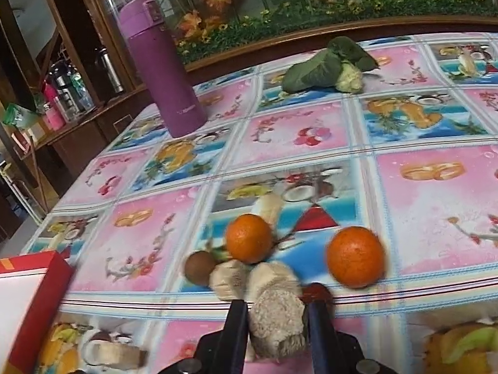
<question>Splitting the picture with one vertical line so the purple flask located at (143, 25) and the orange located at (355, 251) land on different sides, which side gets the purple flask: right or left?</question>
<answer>Left</answer>
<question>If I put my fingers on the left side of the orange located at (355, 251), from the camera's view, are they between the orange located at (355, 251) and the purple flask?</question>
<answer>Yes</answer>
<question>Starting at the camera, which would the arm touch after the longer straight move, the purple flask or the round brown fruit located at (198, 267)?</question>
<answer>The purple flask</answer>
